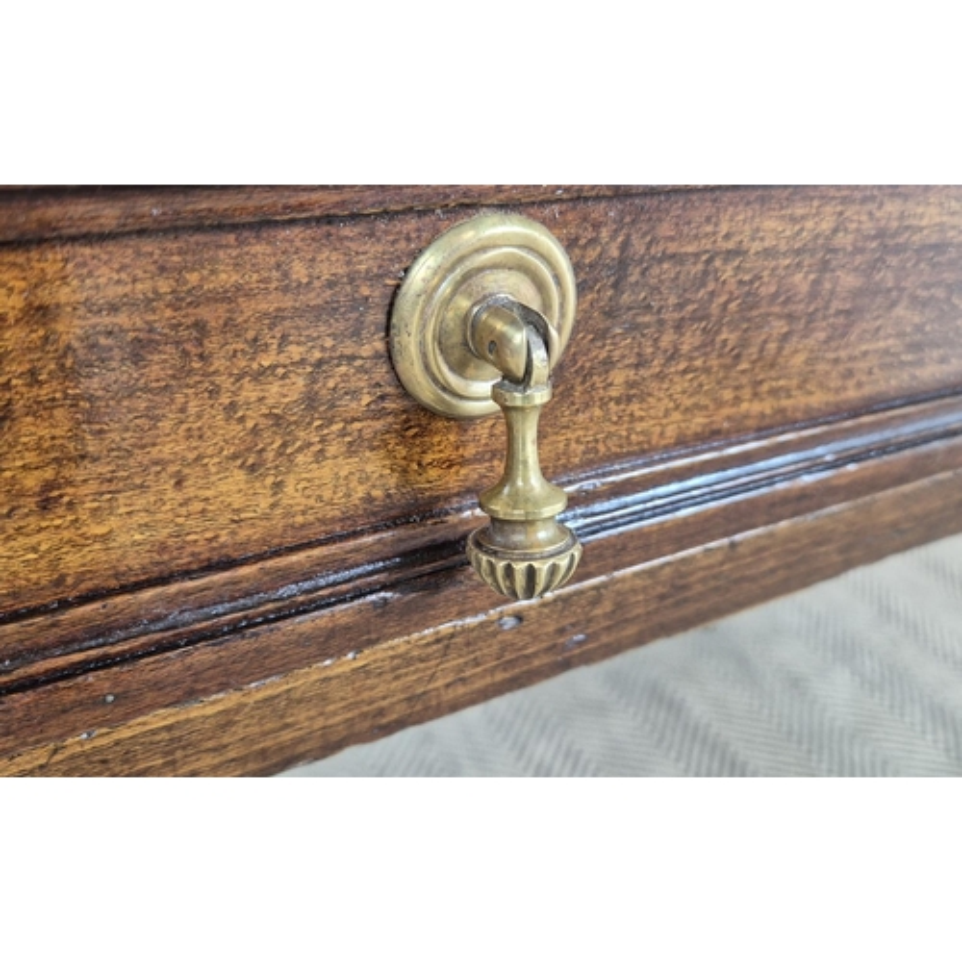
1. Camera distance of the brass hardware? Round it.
Roughly 11 inches.
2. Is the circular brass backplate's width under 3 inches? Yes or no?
Yes.
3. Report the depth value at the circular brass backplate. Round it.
Roughly 11 inches.
